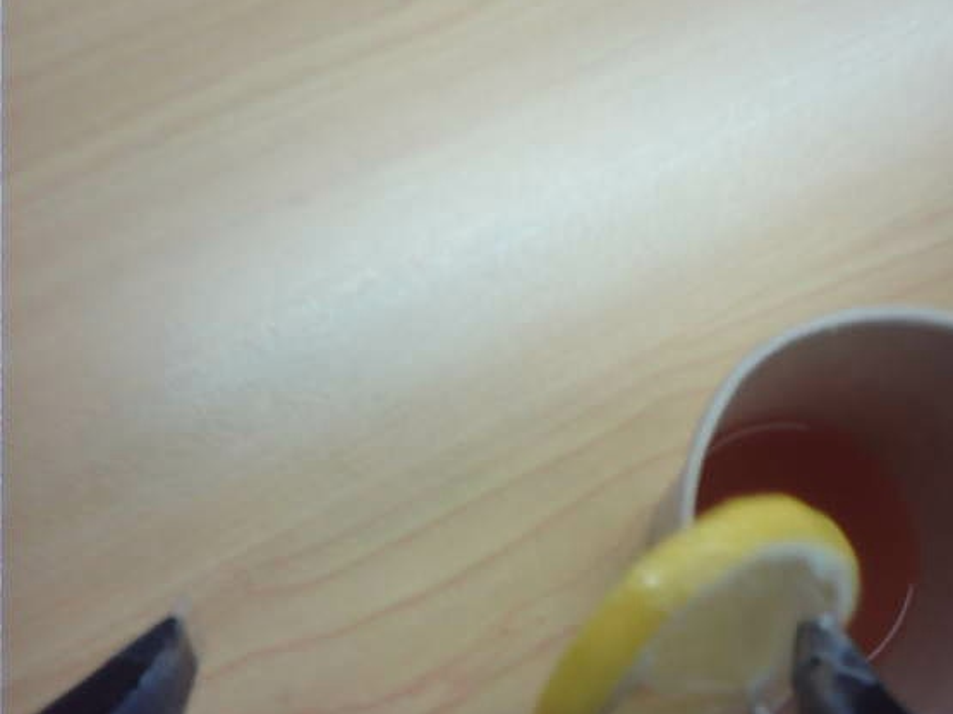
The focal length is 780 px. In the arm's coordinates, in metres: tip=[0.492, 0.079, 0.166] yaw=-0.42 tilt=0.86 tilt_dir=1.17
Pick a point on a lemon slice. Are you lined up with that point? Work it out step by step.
Lemon slice: pixel (713, 620)
Spot straight below the gripper: (533, 637)
Error right in the image ~ 0.028 m
Error up in the image ~ 0.005 m
Image right, in the arm's axes = (cos(yaw), sin(yaw)) = (cos(-0.42), sin(-0.42)) = (0.913, -0.408)
Image up, in the arm's axes = (-sin(yaw), cos(yaw)) = (0.408, 0.913)
Move = error right * image right + error up * image up = 0.028 * (0.913, -0.408) + 0.005 * (0.408, 0.913) = (0.028, -0.007) m
New position = tip + move = (0.492, 0.079) + (0.028, -0.007) = (0.520, 0.072) m
Length of the move = sqrt(0.028**2 + (-0.007)**2) = 0.029 m
Lined up (within 0.02 m)? 0.029 >= 0.02, so no
